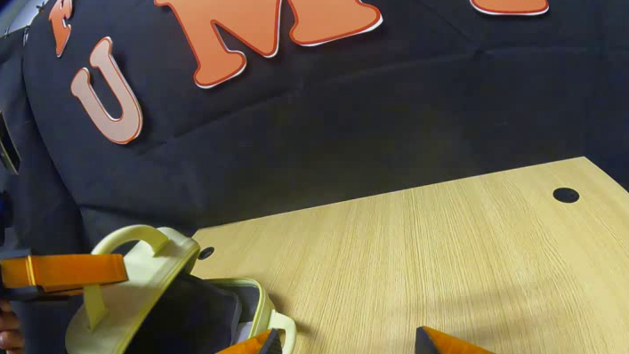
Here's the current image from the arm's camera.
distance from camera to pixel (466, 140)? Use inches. Roughly 19.0in.
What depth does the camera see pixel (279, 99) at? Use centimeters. It's about 50.6cm away.
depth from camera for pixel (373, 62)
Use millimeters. 430mm.
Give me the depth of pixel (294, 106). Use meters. It's roughly 0.510m from the lens.
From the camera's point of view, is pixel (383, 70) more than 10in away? yep
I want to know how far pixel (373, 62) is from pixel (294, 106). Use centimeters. The distance is about 16.5cm.
